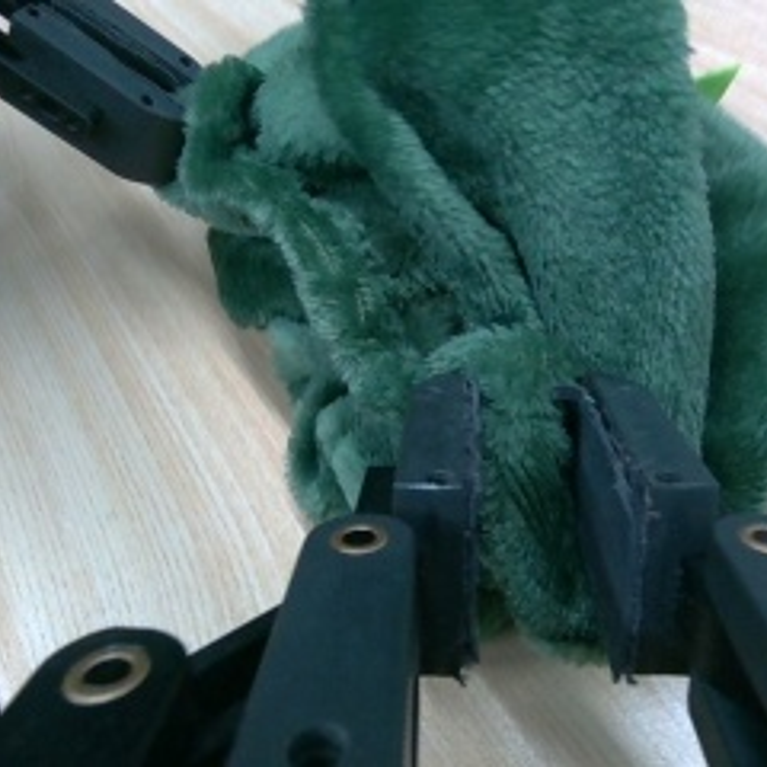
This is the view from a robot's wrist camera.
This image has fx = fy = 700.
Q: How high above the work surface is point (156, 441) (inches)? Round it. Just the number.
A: 0
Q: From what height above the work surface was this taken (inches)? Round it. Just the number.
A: 5
